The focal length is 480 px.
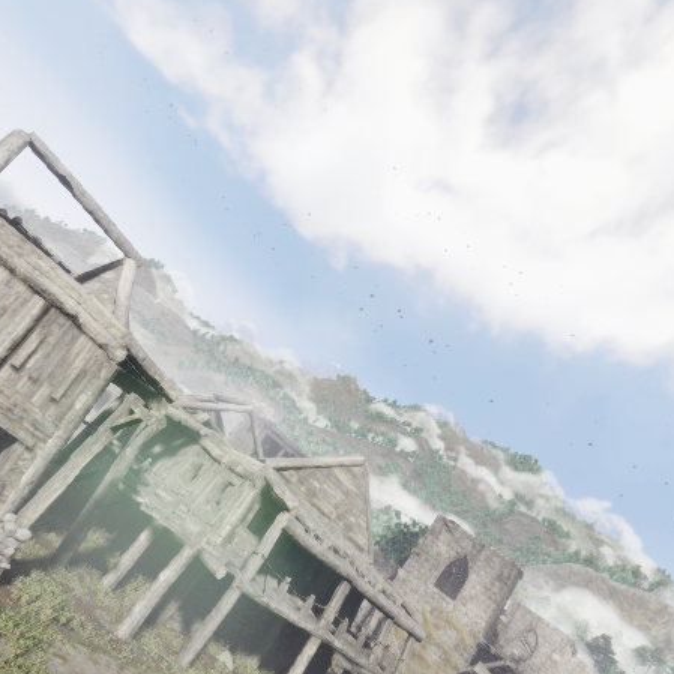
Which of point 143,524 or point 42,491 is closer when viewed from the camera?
point 42,491

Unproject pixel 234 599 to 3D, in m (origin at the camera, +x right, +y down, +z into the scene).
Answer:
(-3.06, 7.86, 13.59)

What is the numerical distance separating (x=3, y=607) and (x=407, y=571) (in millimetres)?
28060

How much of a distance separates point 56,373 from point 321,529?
1024 centimetres

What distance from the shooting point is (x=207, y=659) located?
14.6 m

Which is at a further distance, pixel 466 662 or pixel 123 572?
pixel 466 662

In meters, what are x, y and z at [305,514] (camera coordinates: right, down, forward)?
(-1.15, 6.26, 16.38)

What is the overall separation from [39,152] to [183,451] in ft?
40.7

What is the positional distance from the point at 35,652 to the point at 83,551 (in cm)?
754

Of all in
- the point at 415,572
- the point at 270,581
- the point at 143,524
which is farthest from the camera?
the point at 415,572

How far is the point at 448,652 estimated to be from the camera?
28.3 metres

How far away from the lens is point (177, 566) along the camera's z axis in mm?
12298

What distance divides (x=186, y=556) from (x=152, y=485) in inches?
153

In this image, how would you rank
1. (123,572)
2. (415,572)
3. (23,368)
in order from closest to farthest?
(23,368), (123,572), (415,572)

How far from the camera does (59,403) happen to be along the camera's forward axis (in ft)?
37.8

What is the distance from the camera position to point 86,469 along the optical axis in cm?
1852

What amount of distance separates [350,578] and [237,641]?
4726 millimetres

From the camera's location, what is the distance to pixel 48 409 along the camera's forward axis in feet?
37.2

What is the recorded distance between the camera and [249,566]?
46.2 feet

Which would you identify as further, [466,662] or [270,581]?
[466,662]

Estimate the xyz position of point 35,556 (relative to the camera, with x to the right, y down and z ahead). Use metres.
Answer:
(-7.90, 5.76, 11.59)

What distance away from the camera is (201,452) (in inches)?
775

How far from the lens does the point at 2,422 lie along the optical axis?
34.7ft
